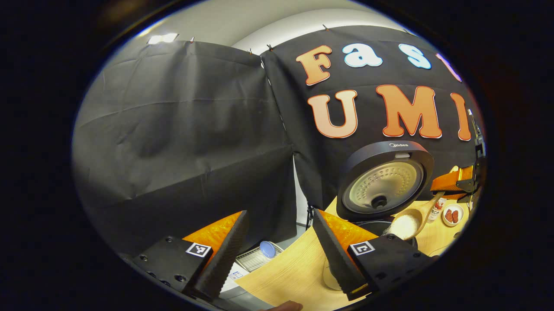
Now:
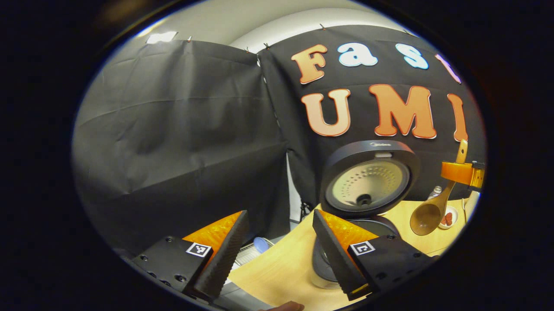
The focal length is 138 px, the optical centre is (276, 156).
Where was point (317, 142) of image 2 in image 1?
[323, 144]
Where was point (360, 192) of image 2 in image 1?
[376, 194]
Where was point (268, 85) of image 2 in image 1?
[272, 87]
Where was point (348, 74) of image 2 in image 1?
[354, 74]
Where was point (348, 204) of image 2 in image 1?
[363, 206]
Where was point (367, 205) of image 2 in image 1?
[382, 207]
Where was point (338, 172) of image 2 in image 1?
[357, 175]
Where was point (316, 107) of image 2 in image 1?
[322, 109]
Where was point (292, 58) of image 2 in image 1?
[297, 59]
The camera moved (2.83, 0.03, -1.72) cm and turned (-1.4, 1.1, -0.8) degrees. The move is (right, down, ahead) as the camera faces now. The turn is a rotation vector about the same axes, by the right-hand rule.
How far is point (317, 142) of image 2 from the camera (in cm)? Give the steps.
In image 1: (323, 144)
Lens distortion: small
With the camera's turn undone = (323, 144) rotated by (1.4, -1.1, 0.8) degrees = (320, 141)
Parallax in x = 320 - 317 = 3 px, too small to triangulate
Depth by eye ≈ 92.7 cm
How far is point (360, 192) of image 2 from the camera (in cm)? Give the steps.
In image 1: (376, 194)
Lens distortion: too large to triangulate
Depth by eye ≈ 28.6 cm
